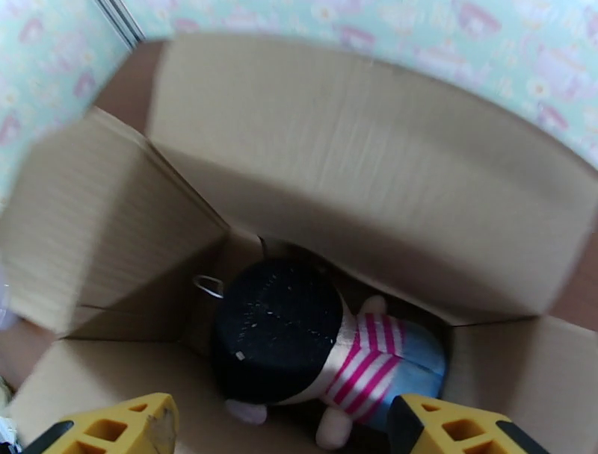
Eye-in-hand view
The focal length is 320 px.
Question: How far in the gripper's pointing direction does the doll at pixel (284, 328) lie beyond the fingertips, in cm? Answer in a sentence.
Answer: Moving straight along its axis, the tool tip reaches the level of the doll at pixel (284, 328) after 9.1 cm.

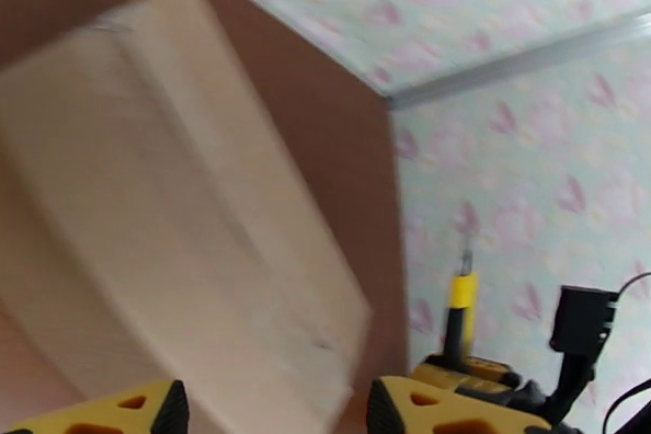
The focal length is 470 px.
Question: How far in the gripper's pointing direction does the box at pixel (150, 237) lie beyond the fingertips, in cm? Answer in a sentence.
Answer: Moving straight along its axis, the tool tip reaches the level of the box at pixel (150, 237) after 8.4 cm.

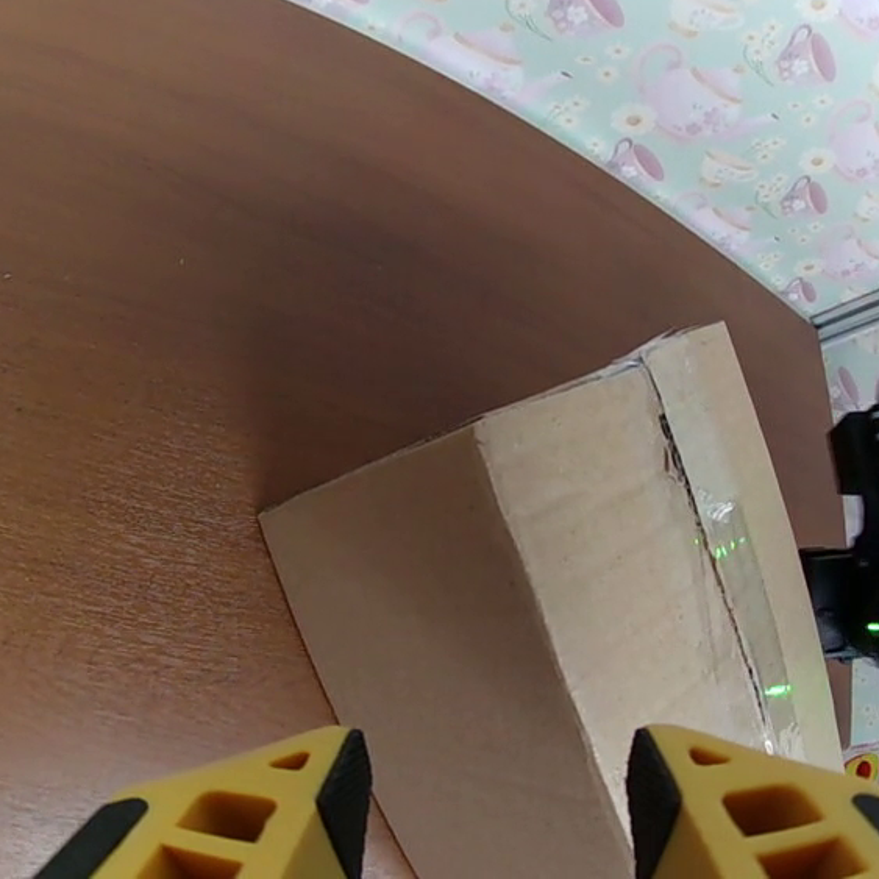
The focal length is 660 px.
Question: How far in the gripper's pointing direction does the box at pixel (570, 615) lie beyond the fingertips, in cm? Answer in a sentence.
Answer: Moving straight along its axis, the tool tip reaches the level of the box at pixel (570, 615) after 5.7 cm.

